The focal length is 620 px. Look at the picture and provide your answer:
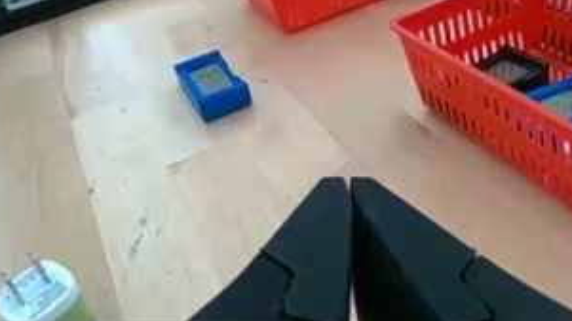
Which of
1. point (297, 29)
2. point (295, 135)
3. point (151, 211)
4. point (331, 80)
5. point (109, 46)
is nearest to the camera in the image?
point (151, 211)

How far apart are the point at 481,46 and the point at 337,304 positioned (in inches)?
13.39

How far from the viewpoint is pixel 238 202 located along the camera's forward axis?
0.338 metres

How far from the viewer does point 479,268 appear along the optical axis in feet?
0.235

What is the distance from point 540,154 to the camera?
11.14 inches

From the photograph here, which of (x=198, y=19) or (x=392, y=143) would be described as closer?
(x=392, y=143)

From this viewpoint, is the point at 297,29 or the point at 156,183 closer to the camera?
the point at 156,183

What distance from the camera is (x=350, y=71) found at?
421mm

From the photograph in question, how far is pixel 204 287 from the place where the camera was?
0.296 meters

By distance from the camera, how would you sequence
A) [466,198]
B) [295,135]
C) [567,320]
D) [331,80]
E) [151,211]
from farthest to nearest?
[331,80] → [295,135] → [151,211] → [466,198] → [567,320]

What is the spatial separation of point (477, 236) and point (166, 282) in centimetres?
14.8

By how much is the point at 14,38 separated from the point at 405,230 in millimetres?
581

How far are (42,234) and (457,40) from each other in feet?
0.865

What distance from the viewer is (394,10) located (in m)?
0.475

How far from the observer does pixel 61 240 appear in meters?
0.341

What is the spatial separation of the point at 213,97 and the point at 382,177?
0.420 feet

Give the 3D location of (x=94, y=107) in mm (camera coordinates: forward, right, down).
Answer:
(448, -140, -39)

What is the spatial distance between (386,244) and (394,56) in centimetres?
35.9

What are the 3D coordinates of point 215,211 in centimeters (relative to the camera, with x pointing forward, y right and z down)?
(33.6, -3.8, 2.7)

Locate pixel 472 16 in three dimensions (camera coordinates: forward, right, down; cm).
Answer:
(36.3, 11.2, -8.7)

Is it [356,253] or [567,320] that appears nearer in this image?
[567,320]

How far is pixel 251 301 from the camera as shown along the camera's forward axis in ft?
0.212

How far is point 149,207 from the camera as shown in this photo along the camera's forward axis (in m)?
0.348
